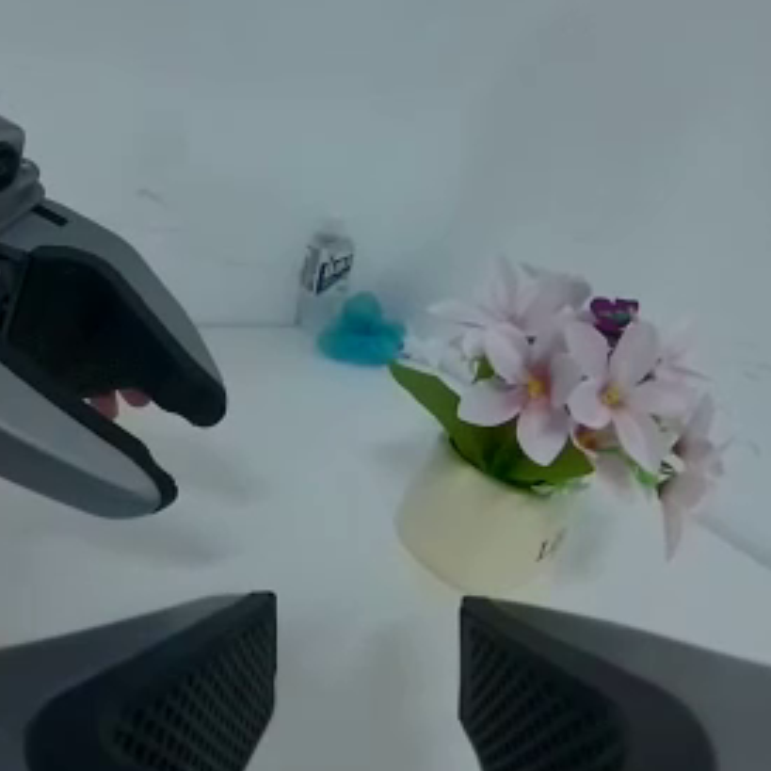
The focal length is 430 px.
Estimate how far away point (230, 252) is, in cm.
58.7
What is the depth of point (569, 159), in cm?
45.9
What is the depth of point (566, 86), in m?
0.438
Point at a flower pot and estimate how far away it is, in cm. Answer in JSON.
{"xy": [487, 538], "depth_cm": 24.3}
